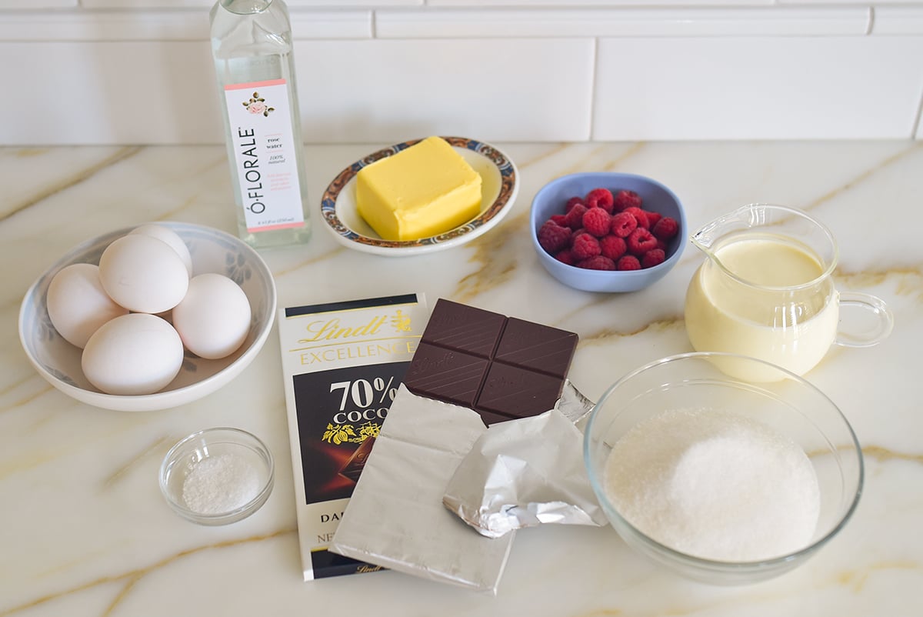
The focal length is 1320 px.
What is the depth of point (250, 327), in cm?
78.9
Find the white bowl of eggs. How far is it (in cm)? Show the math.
Position in the image: (148, 315)
Edges: (21, 341), (274, 291)
Apparent size = √((274 − 21)² + (341 − 291)²) = 258 px
Physical size ≈ 14.9 cm
Distance = focal length × physical size ÷ apparent size = 1320 × 14.9 ÷ 258 = 76.2 cm
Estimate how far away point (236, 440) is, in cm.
74.9
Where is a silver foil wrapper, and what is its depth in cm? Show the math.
Position in the image: (414, 500)
Edges: (401, 385), (433, 579)
Apparent size = √((433 − 401)² + (579 − 385)²) = 197 px
Physical size ≈ 10.3 cm
Distance = focal length × physical size ÷ apparent size = 1320 × 10.3 ÷ 197 = 69.0 cm
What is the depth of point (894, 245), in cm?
86.5
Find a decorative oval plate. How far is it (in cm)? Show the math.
Position in the image: (484, 220)
Edges: (326, 221), (518, 181)
Apparent size = √((518 − 326)² + (221 − 181)²) = 196 px
Physical size ≈ 13.0 cm
Distance = focal length × physical size ÷ apparent size = 1320 × 13.0 ÷ 196 = 87.6 cm
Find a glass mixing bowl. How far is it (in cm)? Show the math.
Position in the image: (749, 403)
Edges: (591, 414), (860, 483)
Apparent size = √((860 − 591)² + (483 − 414)²) = 278 px
Physical size ≈ 15.1 cm
Distance = focal length × physical size ÷ apparent size = 1320 × 15.1 ÷ 278 = 71.7 cm
